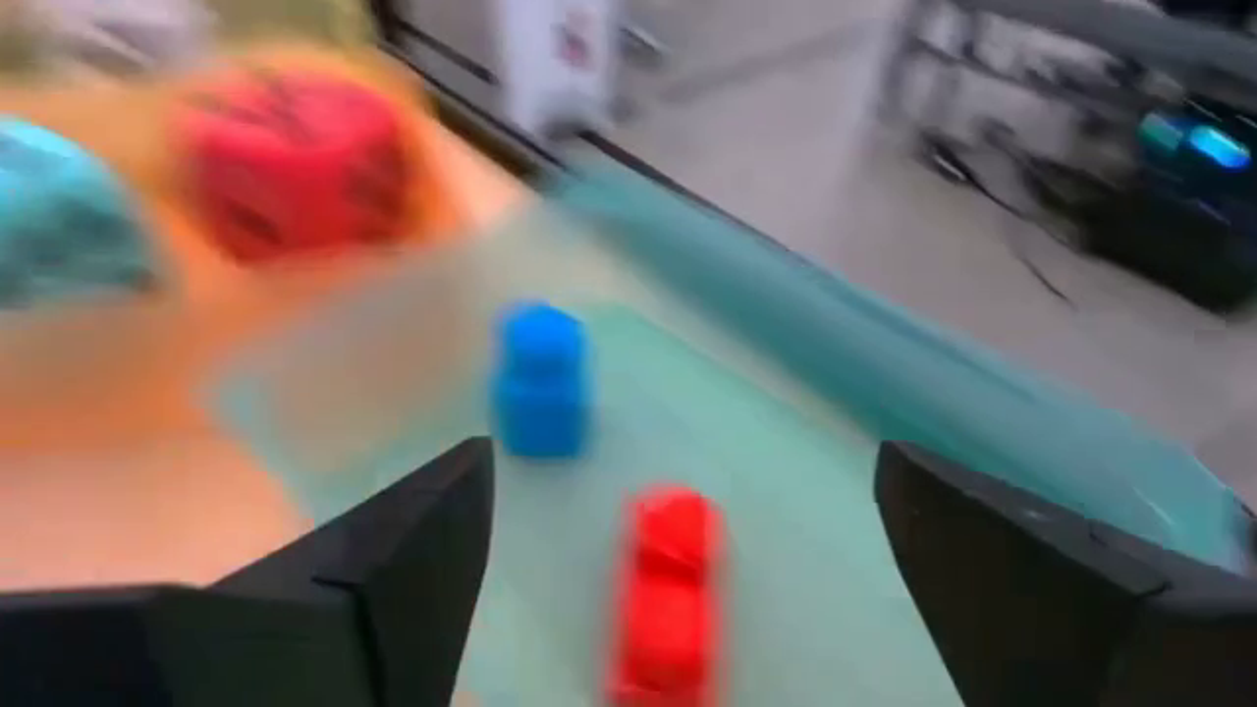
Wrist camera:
Who's closer to the camera, the red brick near (668, 572) or the blue brick near (541, 383)? Answer: The red brick
Is the blue brick near (541, 383) small enough across to fit a 3 inches opening? Answer: Yes
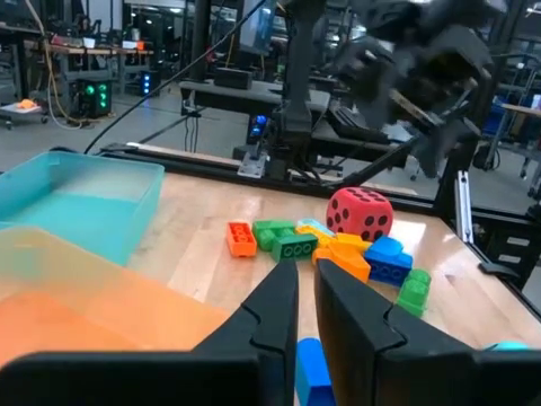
Is the red die small enough across to fit a 5.3 inches opening? Answer: Yes
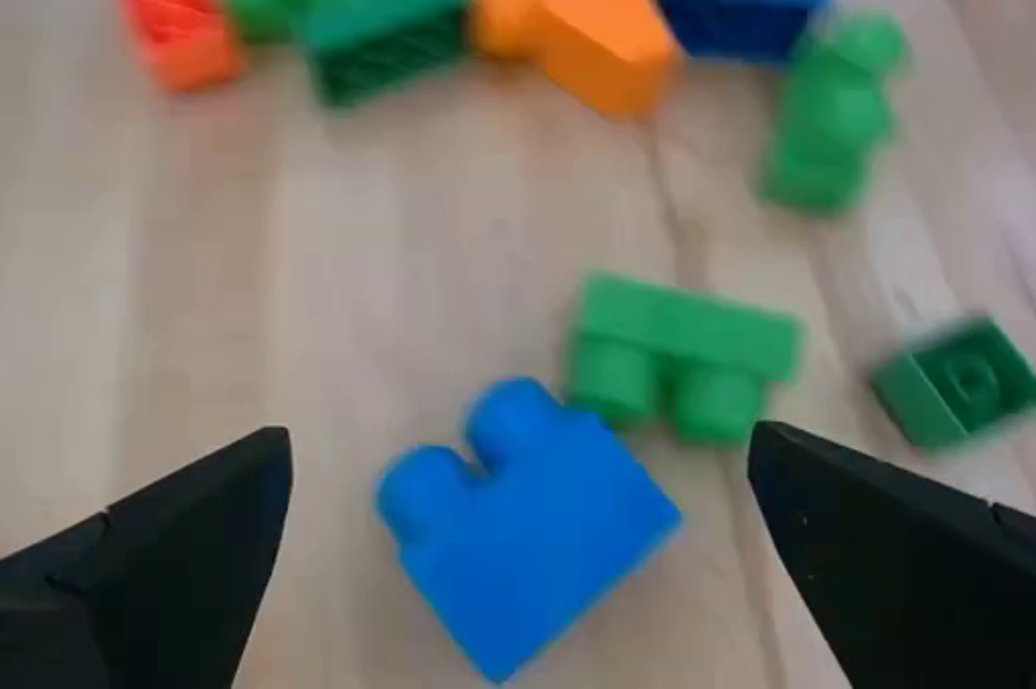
Is the green brick near (682, 349) small enough across to fit a 1 inch opening? Answer: No
